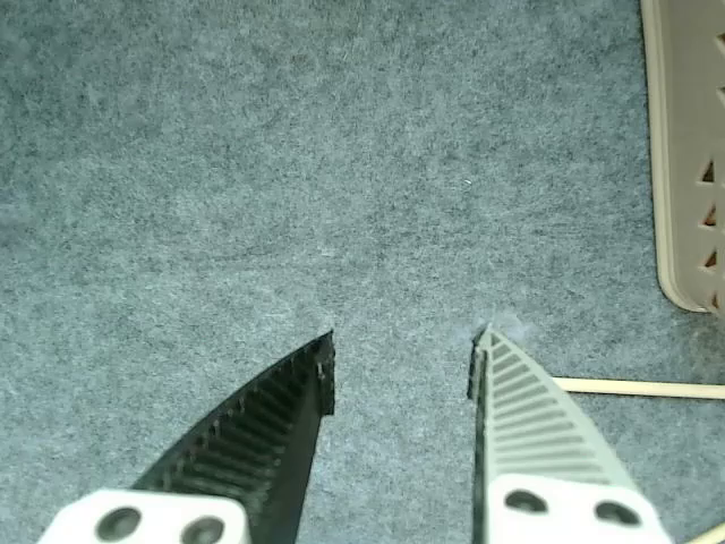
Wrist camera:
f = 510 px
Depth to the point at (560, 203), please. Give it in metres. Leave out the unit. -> 0.212
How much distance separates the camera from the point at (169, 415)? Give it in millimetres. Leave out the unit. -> 252
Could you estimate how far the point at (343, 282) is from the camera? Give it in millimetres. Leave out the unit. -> 228
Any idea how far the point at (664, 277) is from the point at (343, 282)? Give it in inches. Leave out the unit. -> 5.3
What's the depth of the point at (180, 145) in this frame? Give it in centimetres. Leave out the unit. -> 22.3
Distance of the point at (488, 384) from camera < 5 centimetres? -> no
